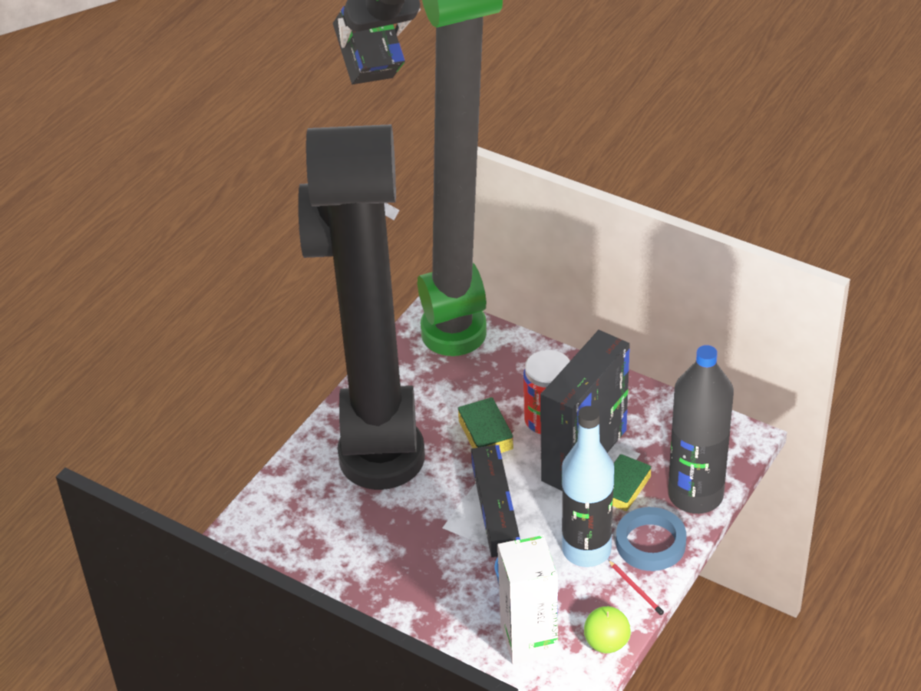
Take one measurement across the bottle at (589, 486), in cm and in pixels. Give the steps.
Actual size ~ 7.4 cm
Edge pixels: (562, 486), (612, 486)
Apparent size = 612 - 562 = 50 px
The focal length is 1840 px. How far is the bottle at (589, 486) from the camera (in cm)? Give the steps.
Depth = focal length * actual size / apparent size = 1840 * 7.4 / 50 = 272.3 cm
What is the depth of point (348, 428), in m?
2.862
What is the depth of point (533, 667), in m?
2.674
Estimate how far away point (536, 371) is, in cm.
292.6
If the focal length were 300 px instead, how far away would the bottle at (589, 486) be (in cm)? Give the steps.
Depth = focal length * actual size / apparent size = 300 * 7.4 / 50 = 44.4 cm
